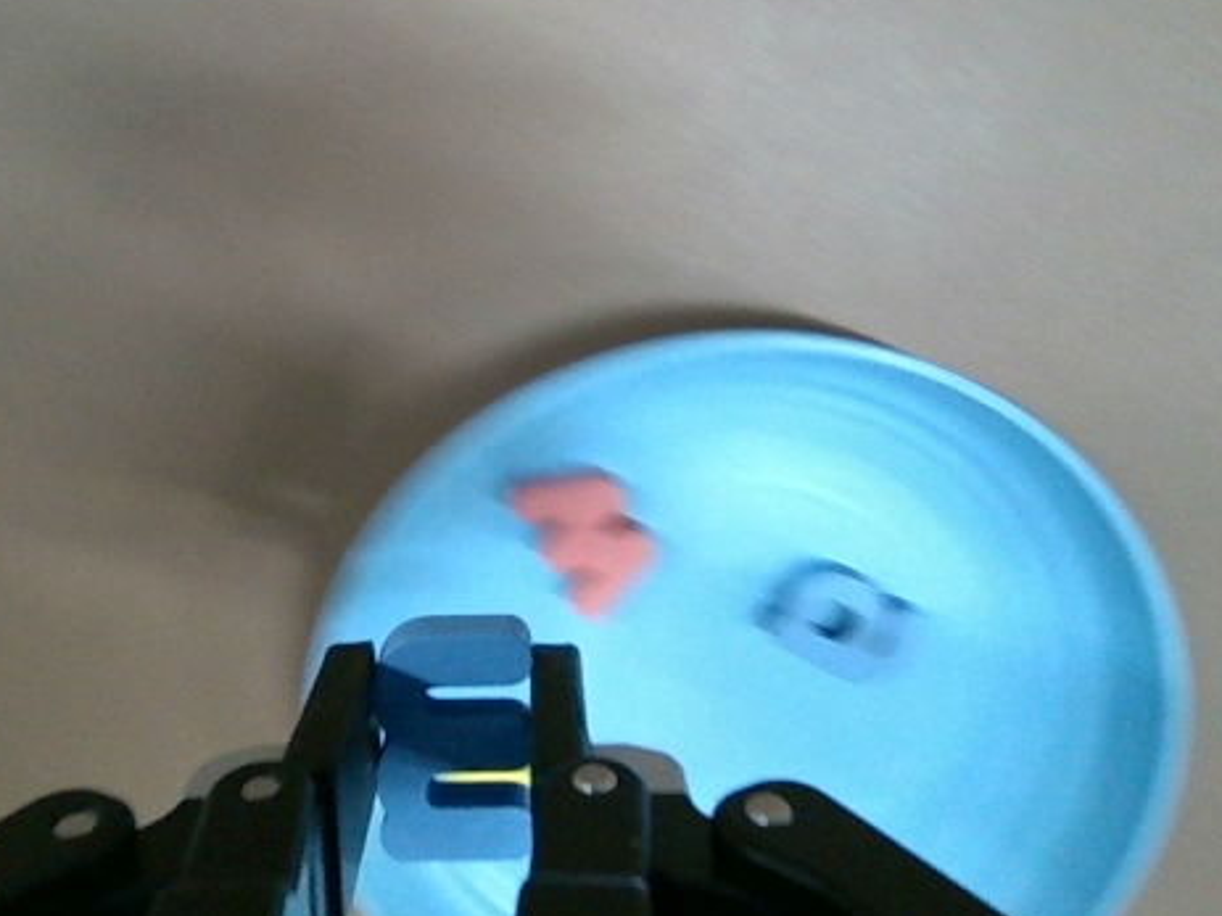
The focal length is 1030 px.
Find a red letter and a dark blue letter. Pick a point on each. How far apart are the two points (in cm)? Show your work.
Red letter: at (579, 534), depth: about 23.5 cm
Dark blue letter: at (837, 616), depth: about 24.3 cm
Gap in the image plane: about 6.6 cm
Depth gap = 24.3 - 23.5 = 0.8 cm
Distance = sqrt(gap in the image plane^2 + depth gap^2) = sqrt(6.6^2 + 0.8^2) = 6.6 cm
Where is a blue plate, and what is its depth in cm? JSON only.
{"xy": [988, 481], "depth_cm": 23.0}
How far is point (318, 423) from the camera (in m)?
0.240
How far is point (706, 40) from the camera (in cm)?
21.9
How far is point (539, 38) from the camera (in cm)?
21.9
